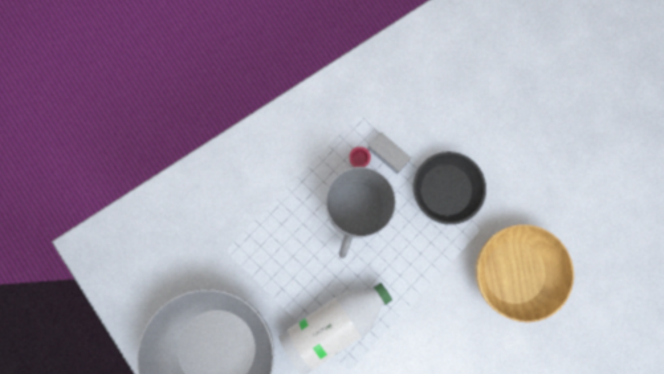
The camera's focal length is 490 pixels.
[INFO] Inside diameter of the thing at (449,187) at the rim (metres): 0.098
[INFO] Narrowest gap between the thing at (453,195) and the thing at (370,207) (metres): 0.043
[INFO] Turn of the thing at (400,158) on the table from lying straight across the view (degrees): 41
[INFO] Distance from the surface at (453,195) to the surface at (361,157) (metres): 0.148
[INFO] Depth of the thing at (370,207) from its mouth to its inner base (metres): 0.097
